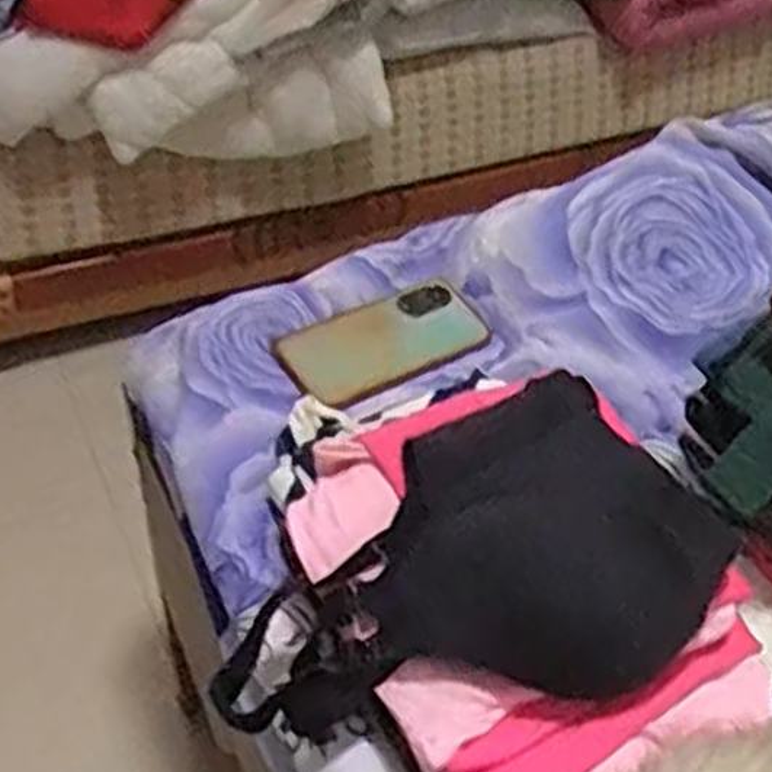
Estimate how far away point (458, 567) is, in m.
0.513
